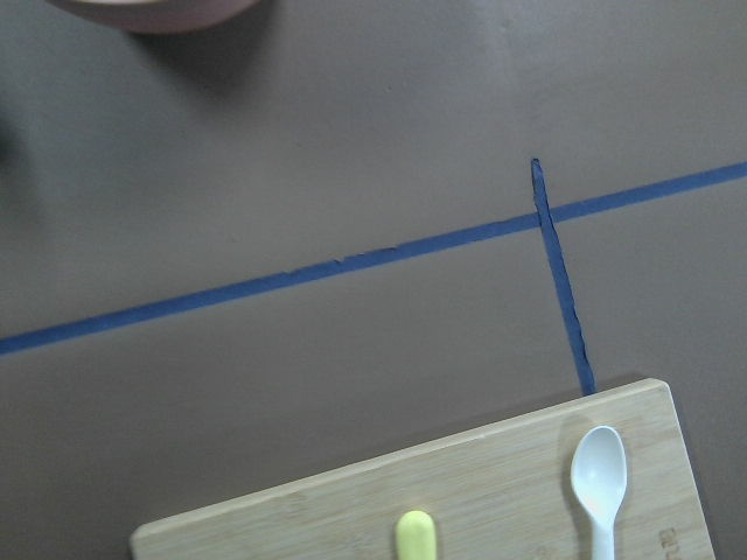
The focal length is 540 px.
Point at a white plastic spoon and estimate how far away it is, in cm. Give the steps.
Position in the image: (598, 467)
Edges: (574, 492), (623, 492)
Size in pixels = 623 - 574 = 49 px
Real size ≈ 2.9 cm
Distance from the camera = focal length × real size / size in pixels = 540 × 2.9 / 49 = 32.0 cm
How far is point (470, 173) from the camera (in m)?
0.349
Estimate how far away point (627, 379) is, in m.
0.346
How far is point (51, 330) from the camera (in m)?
0.330
